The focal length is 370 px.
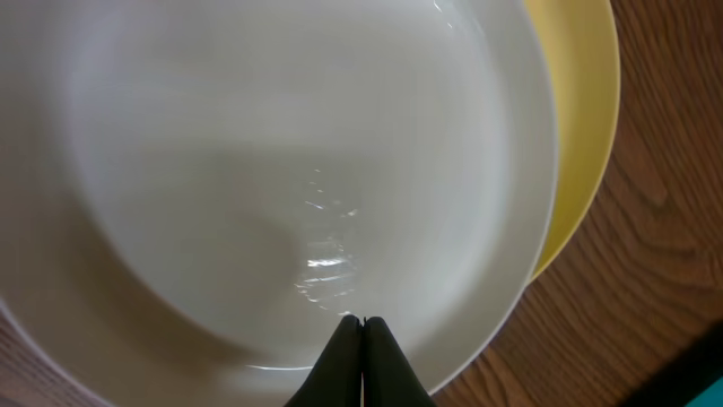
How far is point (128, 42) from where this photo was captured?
0.439ft

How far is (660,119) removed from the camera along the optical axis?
182mm

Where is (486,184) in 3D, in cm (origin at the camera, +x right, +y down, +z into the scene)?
(5.5, -0.9, 16.4)

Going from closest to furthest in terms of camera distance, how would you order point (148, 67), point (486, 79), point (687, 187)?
point (148, 67) → point (486, 79) → point (687, 187)

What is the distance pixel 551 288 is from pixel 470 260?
59 mm

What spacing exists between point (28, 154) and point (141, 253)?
0.171ft

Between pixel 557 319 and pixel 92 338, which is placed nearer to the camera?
pixel 92 338

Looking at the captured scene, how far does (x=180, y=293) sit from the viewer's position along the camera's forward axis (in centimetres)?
15.2

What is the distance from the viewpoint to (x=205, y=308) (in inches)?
6.10

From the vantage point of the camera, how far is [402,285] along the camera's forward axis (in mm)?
165

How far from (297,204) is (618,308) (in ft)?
0.60

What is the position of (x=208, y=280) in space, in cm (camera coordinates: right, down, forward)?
(-6.5, 3.2, 15.3)

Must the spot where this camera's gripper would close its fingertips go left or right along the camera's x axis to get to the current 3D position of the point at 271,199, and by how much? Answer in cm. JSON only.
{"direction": "left", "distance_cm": 3.7}

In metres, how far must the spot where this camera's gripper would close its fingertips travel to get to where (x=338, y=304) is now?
0.07

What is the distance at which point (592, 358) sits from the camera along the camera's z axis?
20.3 centimetres

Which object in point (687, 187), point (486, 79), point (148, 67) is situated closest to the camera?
point (148, 67)

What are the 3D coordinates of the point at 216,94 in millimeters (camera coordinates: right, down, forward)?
(-57, -43, 142)

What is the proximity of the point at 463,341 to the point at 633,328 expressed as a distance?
122mm

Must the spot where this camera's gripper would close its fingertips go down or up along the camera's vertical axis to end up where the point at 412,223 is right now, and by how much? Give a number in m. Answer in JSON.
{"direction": "up", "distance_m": 0.025}

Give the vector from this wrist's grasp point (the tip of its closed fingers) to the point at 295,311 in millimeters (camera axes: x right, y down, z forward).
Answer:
(-29, 13, 66)

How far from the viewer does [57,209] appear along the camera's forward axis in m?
0.14

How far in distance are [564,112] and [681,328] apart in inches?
6.03

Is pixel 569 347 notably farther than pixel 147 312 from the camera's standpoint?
Yes

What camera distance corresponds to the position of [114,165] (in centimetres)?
14.1

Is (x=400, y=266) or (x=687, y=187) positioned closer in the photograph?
(x=400, y=266)

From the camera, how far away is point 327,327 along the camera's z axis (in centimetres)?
16.4

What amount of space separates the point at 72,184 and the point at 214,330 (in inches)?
3.13
